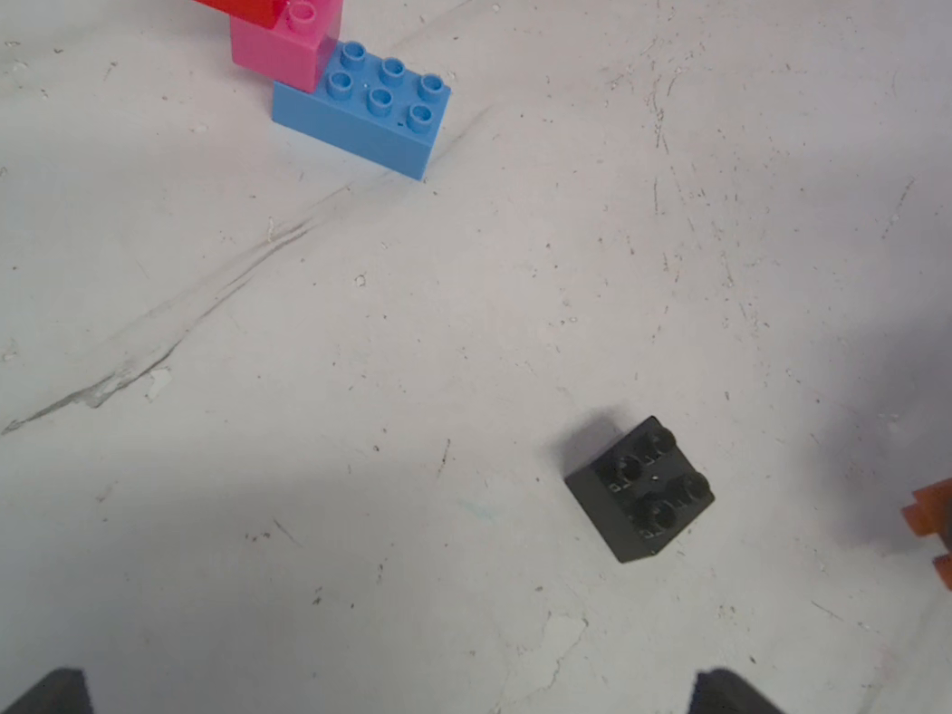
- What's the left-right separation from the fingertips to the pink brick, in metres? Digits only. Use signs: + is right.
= -0.038
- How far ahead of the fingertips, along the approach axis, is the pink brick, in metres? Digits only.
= 0.173
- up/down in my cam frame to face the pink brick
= up
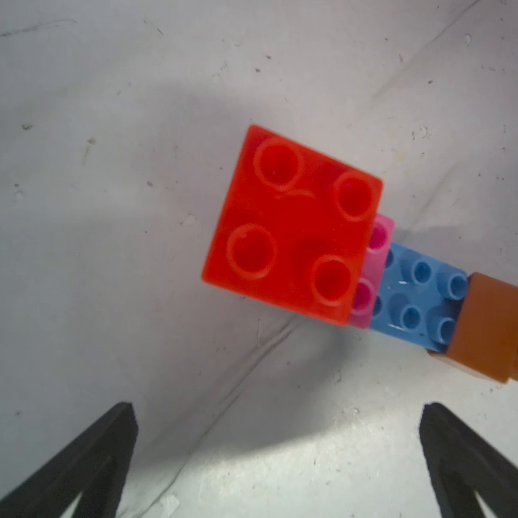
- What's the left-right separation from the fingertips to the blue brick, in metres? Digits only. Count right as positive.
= 0.052
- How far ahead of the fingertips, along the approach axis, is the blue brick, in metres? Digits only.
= 0.028
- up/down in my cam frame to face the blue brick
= up
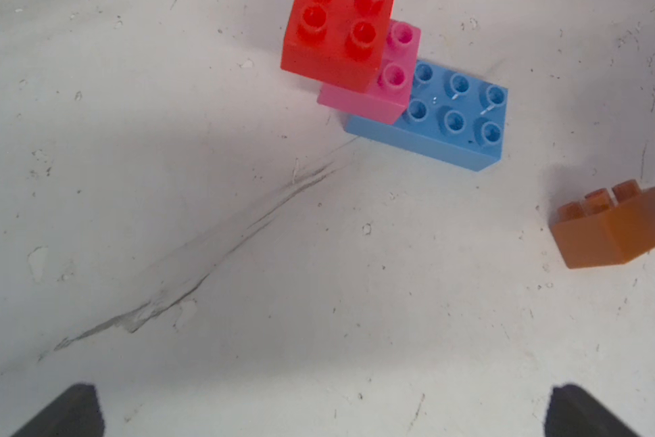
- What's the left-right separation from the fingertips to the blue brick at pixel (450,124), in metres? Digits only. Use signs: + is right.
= 0.050
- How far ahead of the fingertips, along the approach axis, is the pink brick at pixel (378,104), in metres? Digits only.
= 0.093
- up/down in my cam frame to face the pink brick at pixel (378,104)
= up
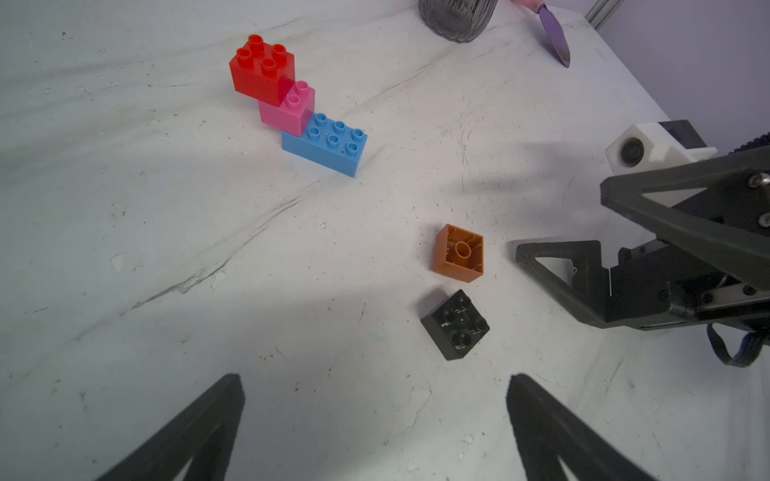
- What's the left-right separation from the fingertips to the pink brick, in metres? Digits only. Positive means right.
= -0.064
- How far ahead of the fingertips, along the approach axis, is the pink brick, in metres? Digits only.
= 0.149
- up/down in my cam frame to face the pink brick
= up
